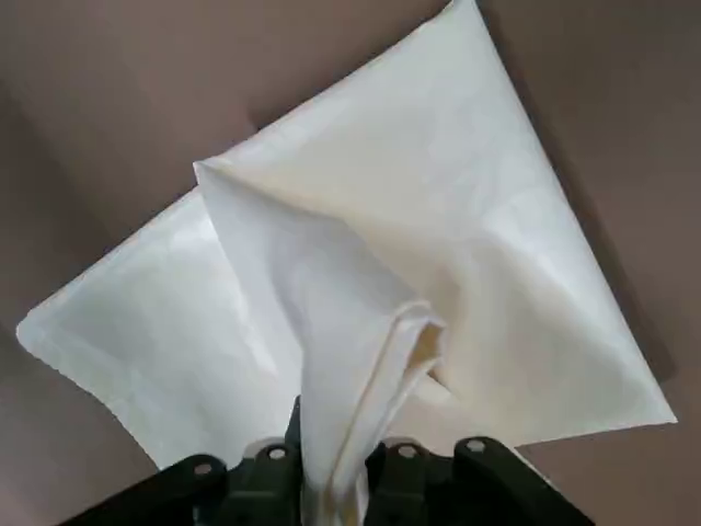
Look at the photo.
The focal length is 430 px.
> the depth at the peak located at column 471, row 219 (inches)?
The peak located at column 471, row 219 has a depth from the camera of 9.3in.
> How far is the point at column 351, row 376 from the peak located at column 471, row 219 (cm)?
The Euclidean distance from the point at column 351, row 376 to the peak located at column 471, row 219 measures 14.8cm.
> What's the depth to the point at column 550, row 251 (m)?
The camera is separated from the point at column 550, row 251 by 0.229m.
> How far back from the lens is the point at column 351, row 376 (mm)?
Along the camera's viewing axis, the point at column 351, row 376 is 116mm out.
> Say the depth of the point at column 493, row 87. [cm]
Relative to the camera, the point at column 493, row 87 sits at a depth of 21.1cm.
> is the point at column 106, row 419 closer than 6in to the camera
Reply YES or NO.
NO
